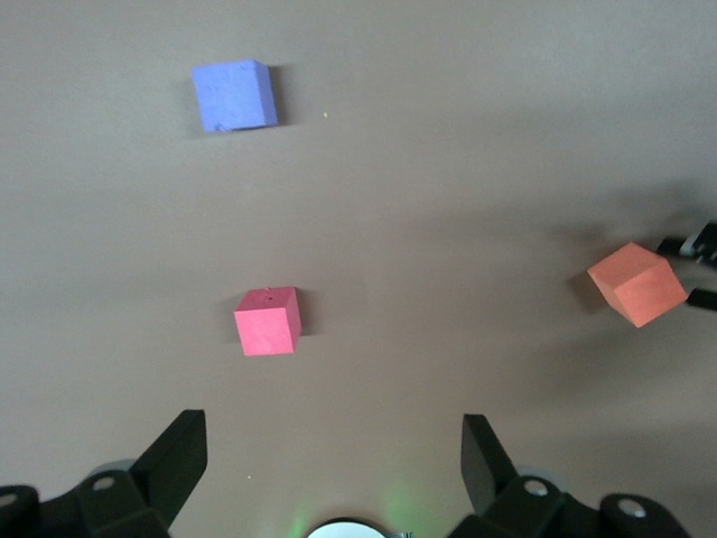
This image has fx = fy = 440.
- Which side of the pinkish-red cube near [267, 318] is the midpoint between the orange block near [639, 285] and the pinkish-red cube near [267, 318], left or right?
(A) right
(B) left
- (A)
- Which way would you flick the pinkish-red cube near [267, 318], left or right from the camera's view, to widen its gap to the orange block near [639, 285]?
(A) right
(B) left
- (B)
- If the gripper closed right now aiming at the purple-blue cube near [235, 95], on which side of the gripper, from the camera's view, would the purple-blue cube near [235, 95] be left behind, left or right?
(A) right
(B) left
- (B)
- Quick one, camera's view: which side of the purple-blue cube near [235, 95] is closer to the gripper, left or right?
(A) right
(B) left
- (A)
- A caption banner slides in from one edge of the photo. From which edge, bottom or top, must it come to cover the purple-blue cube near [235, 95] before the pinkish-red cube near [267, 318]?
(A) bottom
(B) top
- (B)
